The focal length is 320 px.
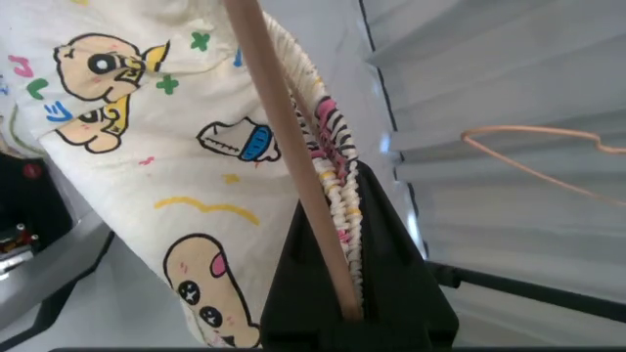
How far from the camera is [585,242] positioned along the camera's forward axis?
3.218 feet

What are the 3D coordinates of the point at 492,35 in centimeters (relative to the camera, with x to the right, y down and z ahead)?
(58.1, -45.3, 100.3)

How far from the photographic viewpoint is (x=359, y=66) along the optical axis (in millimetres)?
1366

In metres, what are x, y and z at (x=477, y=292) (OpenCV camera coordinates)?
(0.707, 0.493, 1.333)

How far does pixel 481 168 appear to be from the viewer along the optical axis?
1.148 meters

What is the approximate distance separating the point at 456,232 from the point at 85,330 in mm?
1331

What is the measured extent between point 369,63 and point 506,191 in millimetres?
755

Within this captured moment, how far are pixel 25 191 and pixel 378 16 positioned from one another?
4.286 feet

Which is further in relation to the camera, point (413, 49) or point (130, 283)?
point (413, 49)

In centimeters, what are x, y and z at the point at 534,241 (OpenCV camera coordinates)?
(78.4, 22.6, 110.0)

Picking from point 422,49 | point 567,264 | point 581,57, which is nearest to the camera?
point 581,57

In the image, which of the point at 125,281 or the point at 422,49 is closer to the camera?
the point at 125,281

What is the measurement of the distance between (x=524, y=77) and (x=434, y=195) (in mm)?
573

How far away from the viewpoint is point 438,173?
129.2 cm

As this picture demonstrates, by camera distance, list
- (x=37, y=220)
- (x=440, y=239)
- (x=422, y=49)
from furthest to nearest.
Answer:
(x=440, y=239) > (x=422, y=49) > (x=37, y=220)

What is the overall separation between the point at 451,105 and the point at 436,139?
0.140 meters

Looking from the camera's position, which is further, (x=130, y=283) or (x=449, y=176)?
(x=449, y=176)

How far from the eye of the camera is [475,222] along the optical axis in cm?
125.4

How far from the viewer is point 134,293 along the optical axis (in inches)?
34.75

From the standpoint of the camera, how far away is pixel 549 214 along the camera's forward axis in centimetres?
103.2

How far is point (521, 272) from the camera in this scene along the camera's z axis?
1147 millimetres

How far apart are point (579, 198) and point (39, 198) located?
4.547 ft

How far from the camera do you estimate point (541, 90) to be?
0.939 m
